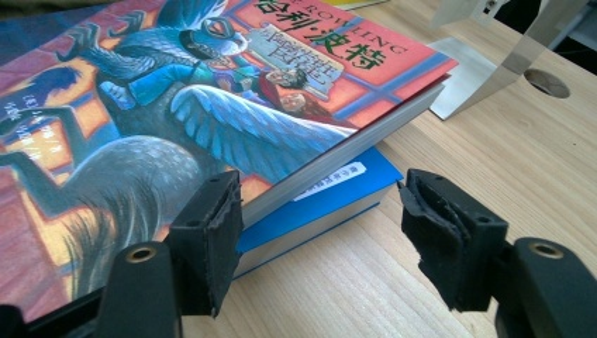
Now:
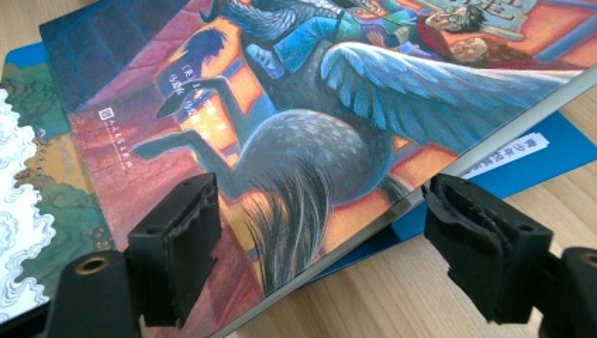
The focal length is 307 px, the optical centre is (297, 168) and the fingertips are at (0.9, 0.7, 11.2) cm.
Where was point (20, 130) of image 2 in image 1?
out of view
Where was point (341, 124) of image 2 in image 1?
[182, 151]
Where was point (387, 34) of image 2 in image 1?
[235, 82]
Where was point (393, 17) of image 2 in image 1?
[241, 70]
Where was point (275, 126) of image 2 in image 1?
[117, 149]
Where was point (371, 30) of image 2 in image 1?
[221, 77]
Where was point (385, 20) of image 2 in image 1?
[234, 71]
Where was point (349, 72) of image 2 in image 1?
[197, 108]
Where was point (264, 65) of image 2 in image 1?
[115, 98]
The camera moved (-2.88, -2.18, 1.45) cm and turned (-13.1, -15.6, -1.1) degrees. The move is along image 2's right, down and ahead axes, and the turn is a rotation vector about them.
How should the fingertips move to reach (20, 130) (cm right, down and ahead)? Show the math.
Same point in image 1: out of view, so can't triangulate
Estimated depth ≈ 13.9 cm
Right of the camera ≈ -12.7 cm
Down from the camera ≈ -1.8 cm
Offset = (right, down, depth) - fingertips = (-12.7, -1.8, 13.9) - (0.9, 0.7, 11.2) = (-13.6, -2.5, 2.7) cm
Between the fingers? no
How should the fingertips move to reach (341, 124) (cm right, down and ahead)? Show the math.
Same point in image 1: (182, 151)
Lens distortion: small
Without the rotation = (182, 151) rotated by (13.1, 15.6, 1.1) degrees = (269, 80)
Parallax in x = 269 - 341 = -72 px
Pixels from centre = 269 - 297 = -28 px
Depth = (focal length * move right - pixels from centre * move ahead) / parallax = (307 * (-2.88) - (-28) * 1.45) / (-72) = (-884.16 - (-40.6)) / (-72) = -843.56 / (-72) = 11.7 cm
Right of the camera = (x - centre x) * depth / focal length = (341 - 297) * 11.7 / 307 = 1.7 cm
Down from the camera = (y - centre y) * depth / focal length = (124 - 168) * 11.7 / 307 = -1.7 cm
Offset = (right, down, depth) - fingertips = (1.7, -1.7, 11.7) - (0.9, 0.7, 11.2) = (0.8, -2.4, 0.5) cm
Between the fingers? no
